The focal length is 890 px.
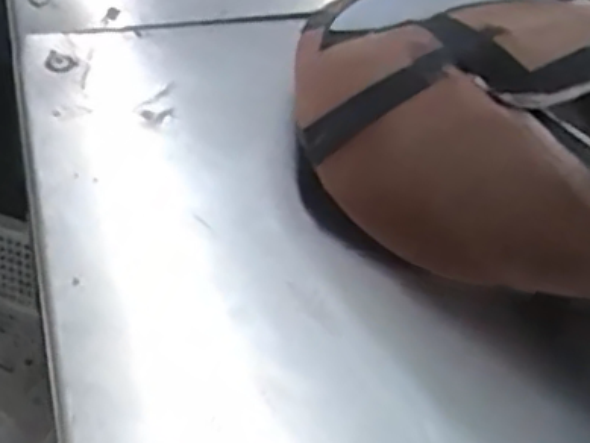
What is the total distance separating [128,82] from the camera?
0.41 meters

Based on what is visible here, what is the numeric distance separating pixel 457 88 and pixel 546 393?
0.376 ft

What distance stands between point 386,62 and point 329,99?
2.7 centimetres

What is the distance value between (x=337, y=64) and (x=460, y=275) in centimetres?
10.2

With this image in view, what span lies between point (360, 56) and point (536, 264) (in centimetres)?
11.6

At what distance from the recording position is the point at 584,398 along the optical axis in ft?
1.06

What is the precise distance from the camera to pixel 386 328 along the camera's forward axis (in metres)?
0.35

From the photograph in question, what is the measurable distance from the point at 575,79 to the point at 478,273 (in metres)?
0.08

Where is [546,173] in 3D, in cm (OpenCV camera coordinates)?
(8.3, -1.6, 29.4)

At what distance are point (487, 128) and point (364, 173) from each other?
0.05m

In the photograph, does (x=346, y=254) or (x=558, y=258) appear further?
(x=346, y=254)

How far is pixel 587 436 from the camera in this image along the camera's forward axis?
0.32m

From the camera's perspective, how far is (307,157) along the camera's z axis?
347 millimetres

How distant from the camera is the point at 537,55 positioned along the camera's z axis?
32.0 centimetres

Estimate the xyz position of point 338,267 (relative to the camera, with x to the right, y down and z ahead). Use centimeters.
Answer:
(1.7, 1.8, 35.1)

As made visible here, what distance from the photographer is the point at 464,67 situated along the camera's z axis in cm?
33.6

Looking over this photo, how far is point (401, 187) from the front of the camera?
0.33m

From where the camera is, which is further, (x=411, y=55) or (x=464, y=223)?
(x=411, y=55)

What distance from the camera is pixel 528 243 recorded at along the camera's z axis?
11.72 inches

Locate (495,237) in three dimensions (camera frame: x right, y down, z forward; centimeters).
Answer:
(6.8, 0.5, 30.7)
